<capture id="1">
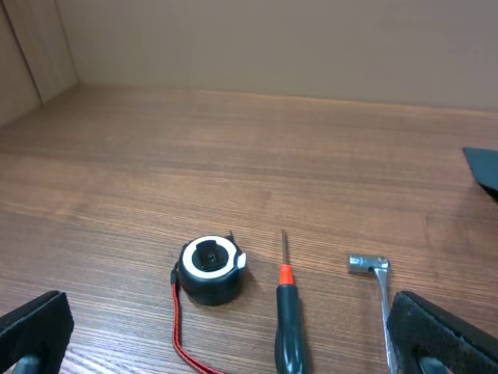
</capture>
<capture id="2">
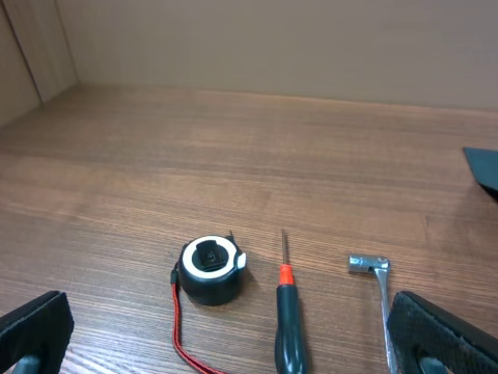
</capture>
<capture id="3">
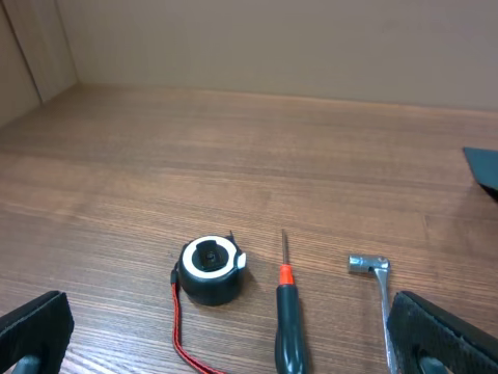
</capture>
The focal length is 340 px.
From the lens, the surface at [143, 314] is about 26.8 cm away.
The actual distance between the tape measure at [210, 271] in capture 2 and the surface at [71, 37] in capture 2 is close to 61.9 cm.
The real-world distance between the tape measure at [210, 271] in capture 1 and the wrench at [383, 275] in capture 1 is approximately 14.7 cm.
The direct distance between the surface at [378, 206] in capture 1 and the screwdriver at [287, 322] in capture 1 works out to 18.6 cm.
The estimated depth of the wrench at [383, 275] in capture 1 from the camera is 28.9 cm.
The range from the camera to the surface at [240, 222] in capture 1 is 35.3 cm.
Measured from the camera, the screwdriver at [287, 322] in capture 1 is 24.3 cm away.
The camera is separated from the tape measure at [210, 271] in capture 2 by 26.3 cm.
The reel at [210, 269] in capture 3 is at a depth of 26.4 cm.
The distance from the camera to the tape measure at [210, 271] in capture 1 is 26.2 cm.
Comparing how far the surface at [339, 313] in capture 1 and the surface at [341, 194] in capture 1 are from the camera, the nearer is the surface at [339, 313] in capture 1.
